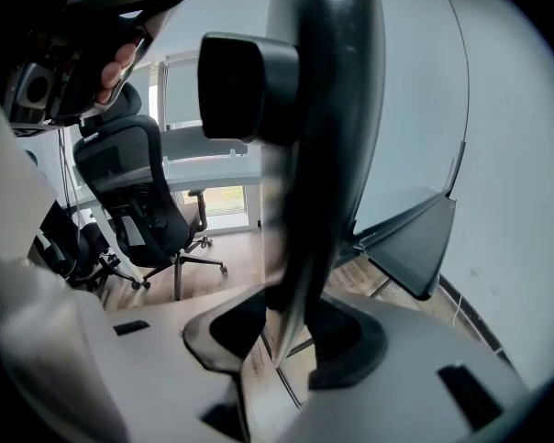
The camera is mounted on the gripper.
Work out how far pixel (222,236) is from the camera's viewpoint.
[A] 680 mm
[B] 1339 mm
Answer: [B] 1339 mm
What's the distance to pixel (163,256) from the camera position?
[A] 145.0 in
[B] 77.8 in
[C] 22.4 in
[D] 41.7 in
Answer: [C] 22.4 in
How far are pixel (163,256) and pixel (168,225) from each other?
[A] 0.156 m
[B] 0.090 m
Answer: [A] 0.156 m
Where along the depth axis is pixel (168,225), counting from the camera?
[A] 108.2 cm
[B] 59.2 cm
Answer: [B] 59.2 cm
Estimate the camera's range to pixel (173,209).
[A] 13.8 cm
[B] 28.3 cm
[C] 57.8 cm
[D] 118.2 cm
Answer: [C] 57.8 cm
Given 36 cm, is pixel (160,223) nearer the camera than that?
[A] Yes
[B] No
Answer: [B] No
